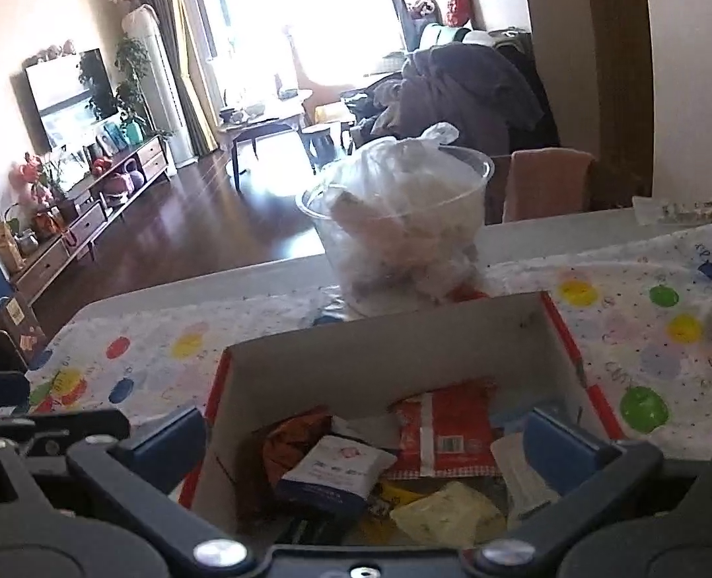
**What's the extra depth of pixel <57, 162> beyond pixel <687, 391>?**
Around 2.76m

**What depth does the camera see pixel <255, 216> at?**
Around 3.18m

**In terms of depth, which comes first from the camera: pixel <427, 236> or pixel <388, 30>?**
Pixel <427, 236>

**i need the depth for pixel <211, 70>**
Around 4.47m

